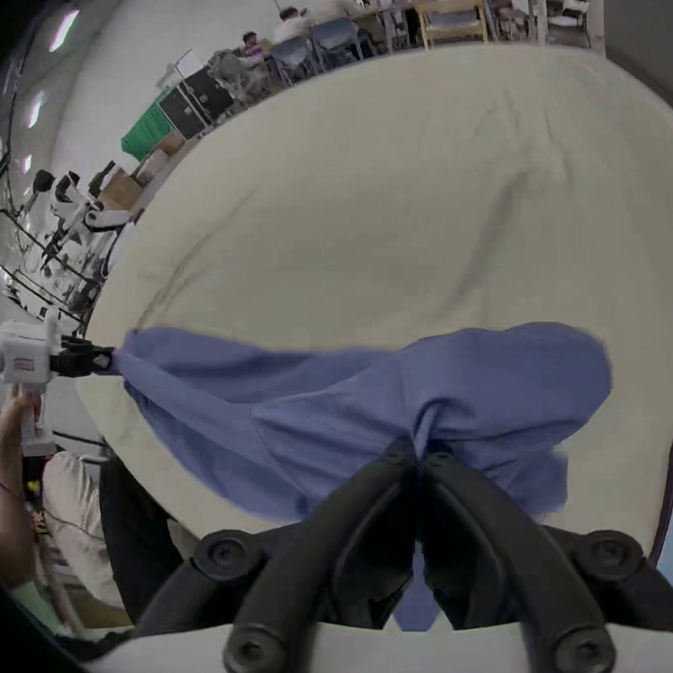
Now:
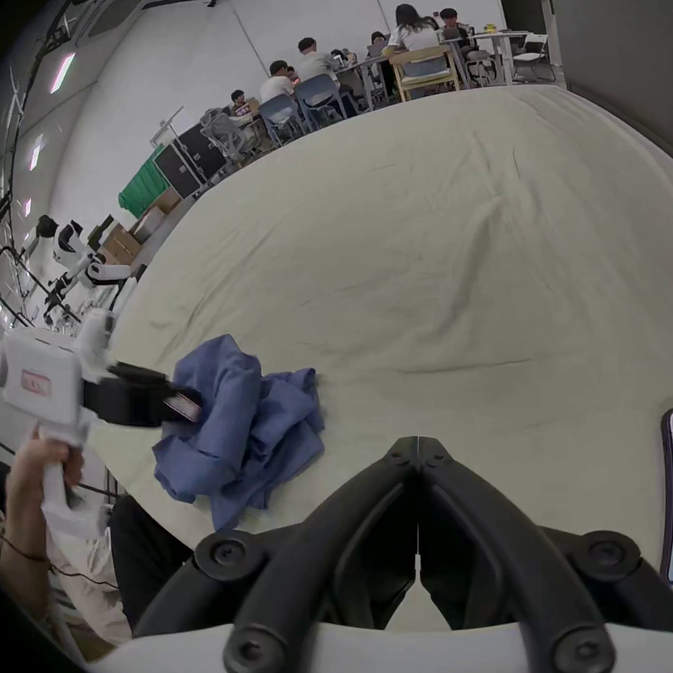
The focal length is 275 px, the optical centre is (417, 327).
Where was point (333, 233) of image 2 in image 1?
[335, 183]
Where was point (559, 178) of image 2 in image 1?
[593, 150]
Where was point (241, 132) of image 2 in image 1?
[249, 73]
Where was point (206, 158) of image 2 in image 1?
[213, 99]
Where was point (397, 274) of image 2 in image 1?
[401, 236]
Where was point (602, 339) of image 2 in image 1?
[623, 344]
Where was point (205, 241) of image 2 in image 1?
[202, 187]
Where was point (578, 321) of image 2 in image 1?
[601, 319]
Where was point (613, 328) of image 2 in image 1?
[636, 333]
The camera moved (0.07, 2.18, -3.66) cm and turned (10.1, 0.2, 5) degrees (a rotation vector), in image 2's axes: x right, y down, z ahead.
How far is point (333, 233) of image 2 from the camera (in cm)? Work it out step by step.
Match in image 1: (335, 183)
Lens distortion: too large to triangulate
Depth by eye ~ 43.9 cm
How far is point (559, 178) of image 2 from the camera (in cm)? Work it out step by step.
Match in image 1: (593, 150)
Lens distortion: too large to triangulate
Depth by eye ~ 37.2 cm
